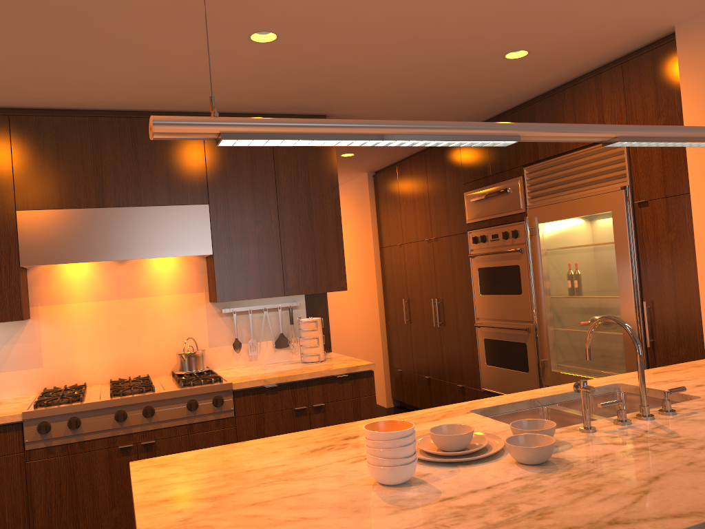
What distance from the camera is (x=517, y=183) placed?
14.3 feet

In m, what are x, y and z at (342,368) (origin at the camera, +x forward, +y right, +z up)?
(3.74, -0.06, -0.63)

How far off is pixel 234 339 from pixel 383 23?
2341 millimetres

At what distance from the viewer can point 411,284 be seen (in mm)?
6051

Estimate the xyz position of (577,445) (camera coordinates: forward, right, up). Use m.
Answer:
(1.80, 0.67, -0.54)

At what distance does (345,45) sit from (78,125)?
171cm

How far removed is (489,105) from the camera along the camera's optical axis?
14.2 ft

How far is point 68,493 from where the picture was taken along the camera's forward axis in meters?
3.18

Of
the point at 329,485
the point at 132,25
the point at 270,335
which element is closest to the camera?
the point at 329,485

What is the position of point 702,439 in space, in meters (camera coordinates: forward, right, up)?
(1.77, 1.01, -0.51)

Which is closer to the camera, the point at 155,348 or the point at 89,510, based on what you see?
the point at 89,510

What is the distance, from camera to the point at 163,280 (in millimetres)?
4021

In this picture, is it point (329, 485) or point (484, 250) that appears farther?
point (484, 250)

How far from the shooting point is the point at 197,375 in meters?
3.89

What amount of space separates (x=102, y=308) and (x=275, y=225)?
122 cm

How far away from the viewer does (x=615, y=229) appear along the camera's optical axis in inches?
140

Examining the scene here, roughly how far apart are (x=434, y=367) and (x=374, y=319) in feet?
4.12

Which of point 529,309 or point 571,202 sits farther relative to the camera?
point 529,309

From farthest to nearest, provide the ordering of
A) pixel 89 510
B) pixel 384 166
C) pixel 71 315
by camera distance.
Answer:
1. pixel 384 166
2. pixel 71 315
3. pixel 89 510

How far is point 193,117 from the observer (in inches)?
56.9

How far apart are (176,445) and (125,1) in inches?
89.4

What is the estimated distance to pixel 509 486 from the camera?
1.52 meters

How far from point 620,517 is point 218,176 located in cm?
315
